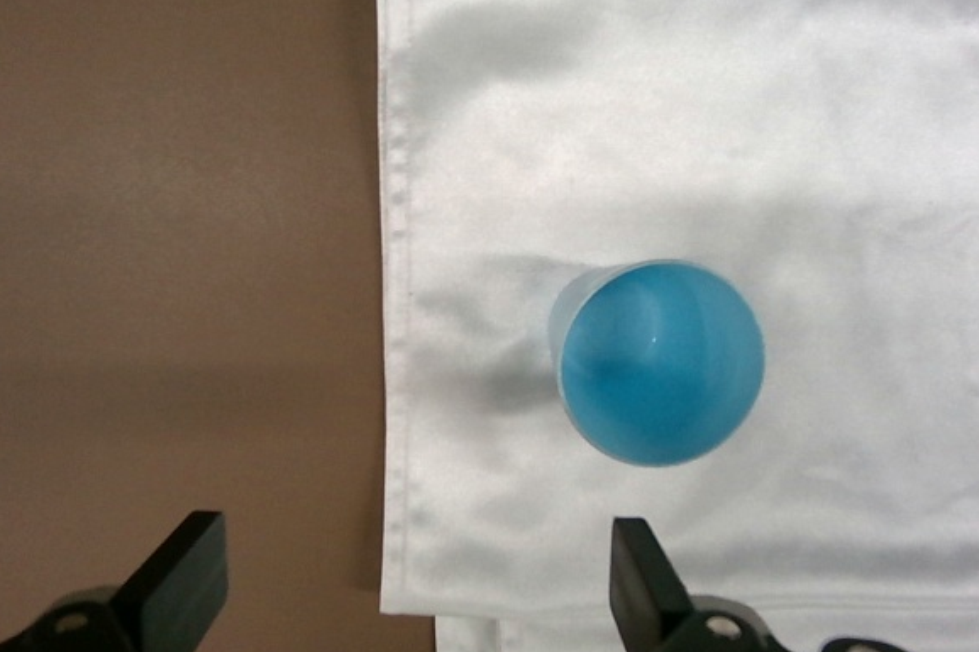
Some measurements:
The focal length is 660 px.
**How far away is the cup at (661,364) from the hand's fingertips? (in centimetres) A rough figure will do.**
Straight-line range from the fingertips to the cup at (661,364): 18 centimetres.

